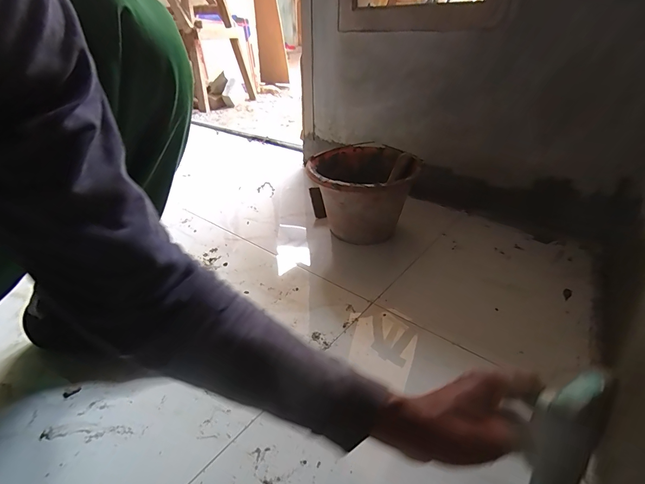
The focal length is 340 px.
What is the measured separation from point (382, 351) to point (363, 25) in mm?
849

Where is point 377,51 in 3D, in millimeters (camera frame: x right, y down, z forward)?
(153, -533, 952)

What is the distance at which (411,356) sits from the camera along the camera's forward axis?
1.728 feet

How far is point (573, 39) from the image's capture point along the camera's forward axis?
70.4 centimetres

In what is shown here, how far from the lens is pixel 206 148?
1.624 metres

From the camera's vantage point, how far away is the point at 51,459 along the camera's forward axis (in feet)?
1.223

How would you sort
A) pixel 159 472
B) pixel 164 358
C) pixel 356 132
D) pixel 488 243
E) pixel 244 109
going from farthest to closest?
pixel 244 109
pixel 356 132
pixel 488 243
pixel 159 472
pixel 164 358

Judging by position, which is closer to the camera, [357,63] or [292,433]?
[292,433]

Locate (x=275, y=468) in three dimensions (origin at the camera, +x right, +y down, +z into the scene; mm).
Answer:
(-51, 250, 367)

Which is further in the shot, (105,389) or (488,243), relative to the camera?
(488,243)

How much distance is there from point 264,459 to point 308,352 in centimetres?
16.7

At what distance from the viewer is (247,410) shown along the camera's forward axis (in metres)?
0.419

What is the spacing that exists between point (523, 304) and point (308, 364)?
1.641 ft

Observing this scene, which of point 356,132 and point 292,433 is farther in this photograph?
point 356,132

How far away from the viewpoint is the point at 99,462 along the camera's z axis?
37.1 centimetres

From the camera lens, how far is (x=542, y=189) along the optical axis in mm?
866

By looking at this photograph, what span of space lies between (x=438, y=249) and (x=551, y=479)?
49.5 cm

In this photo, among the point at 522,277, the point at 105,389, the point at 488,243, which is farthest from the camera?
the point at 488,243

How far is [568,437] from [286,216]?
720mm

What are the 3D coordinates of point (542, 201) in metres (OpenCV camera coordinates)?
(0.572, -0.105, 0.879)

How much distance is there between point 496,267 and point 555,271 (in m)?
0.121

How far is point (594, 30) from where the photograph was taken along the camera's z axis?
2.208 ft

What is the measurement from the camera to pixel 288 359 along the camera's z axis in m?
0.298
